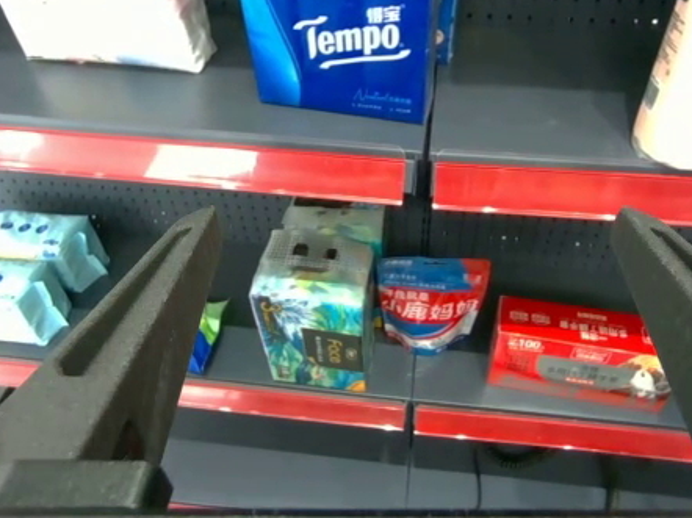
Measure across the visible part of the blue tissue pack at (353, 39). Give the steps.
Real size: about 15.9 cm
Endpoints: (249, 39), (434, 39)
Apparent size = 434 - 249 = 185 px
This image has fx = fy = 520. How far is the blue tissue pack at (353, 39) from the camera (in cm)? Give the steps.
Depth = focal length * real size / apparent size = 520 * 15.9 / 185 = 44.7 cm
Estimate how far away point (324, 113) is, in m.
0.475
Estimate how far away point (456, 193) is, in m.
0.432
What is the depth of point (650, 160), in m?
0.422
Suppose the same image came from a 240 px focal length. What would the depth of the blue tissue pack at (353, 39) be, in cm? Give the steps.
Depth = focal length * real size / apparent size = 240 * 15.9 / 185 = 20.6 cm
